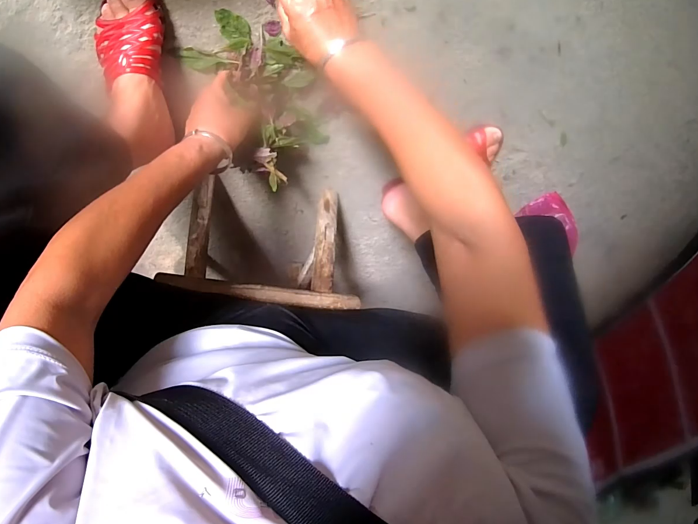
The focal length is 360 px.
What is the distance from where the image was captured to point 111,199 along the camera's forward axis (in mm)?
206

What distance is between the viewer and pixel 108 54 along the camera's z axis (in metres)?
0.282

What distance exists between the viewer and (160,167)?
25.6cm

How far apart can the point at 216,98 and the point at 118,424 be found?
327 mm

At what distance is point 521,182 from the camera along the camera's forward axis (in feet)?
2.032

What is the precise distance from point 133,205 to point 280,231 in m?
0.417

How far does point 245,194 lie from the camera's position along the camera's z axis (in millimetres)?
555

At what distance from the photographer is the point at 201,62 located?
351 mm

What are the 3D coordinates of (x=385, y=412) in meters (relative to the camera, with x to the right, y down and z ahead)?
(0.021, 0.075, 0.171)

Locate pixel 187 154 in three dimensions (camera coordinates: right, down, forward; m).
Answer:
(-0.140, -0.097, 0.284)

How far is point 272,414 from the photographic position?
16.1 centimetres

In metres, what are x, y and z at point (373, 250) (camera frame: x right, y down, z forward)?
(0.050, -0.023, 0.729)

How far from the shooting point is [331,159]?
1.722 ft

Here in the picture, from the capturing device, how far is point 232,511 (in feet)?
0.344
